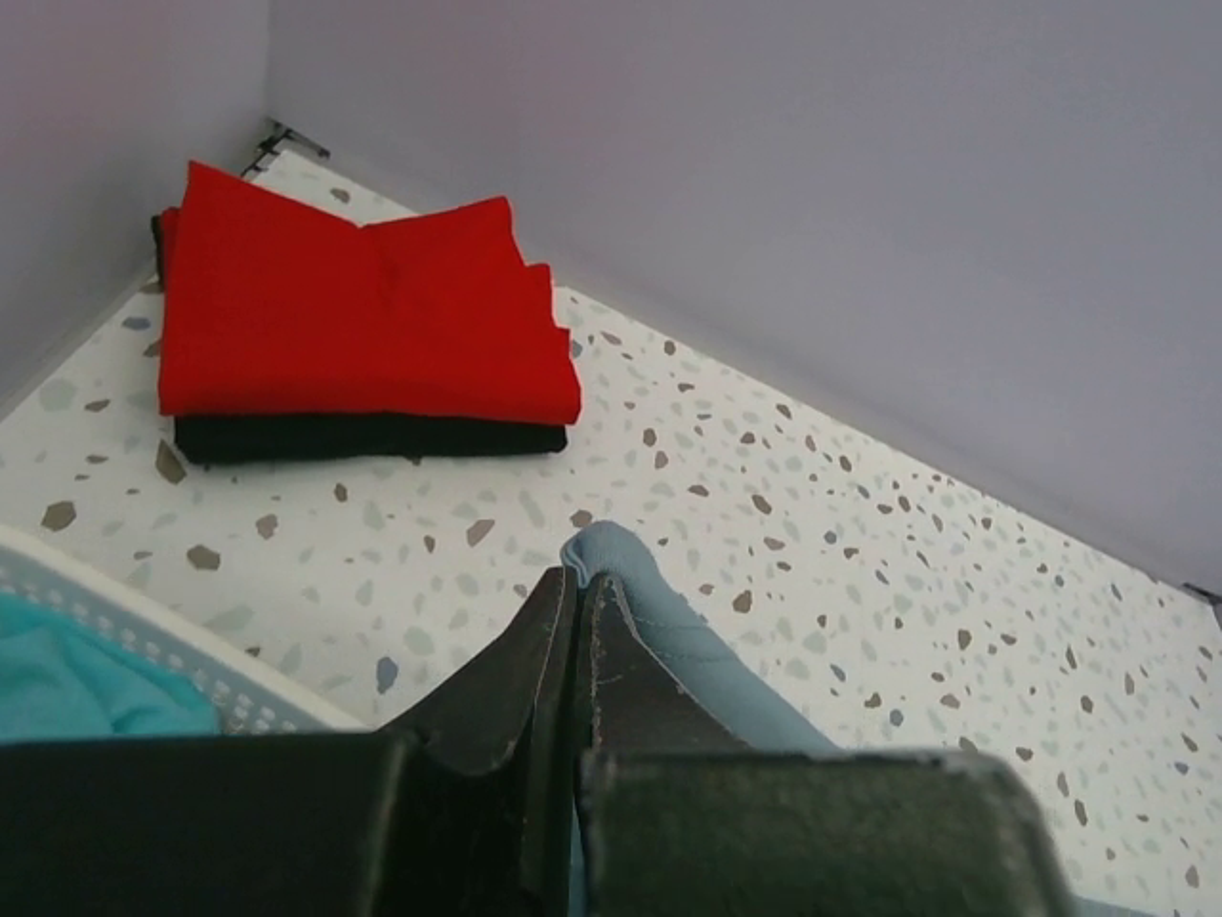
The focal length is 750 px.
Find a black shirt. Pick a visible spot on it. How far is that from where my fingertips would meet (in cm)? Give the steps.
Where the fingertips would meet: at (582, 588), depth ≈ 14.8 cm
Black shirt: at (365, 436), depth ≈ 47.7 cm
Ahead = object depth − fingertip depth = 47.7 − 14.8 = 32.9 cm
Right of the fingertips ≈ -15.7 cm
Down from the fingertips ≈ -4.3 cm
Total distance = √(ahead² + right² + down²) = √(32.9² + (-15.7)² + (-4.3)²) = 36.7 cm
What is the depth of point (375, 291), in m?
0.509
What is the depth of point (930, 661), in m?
0.618
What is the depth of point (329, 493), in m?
0.477
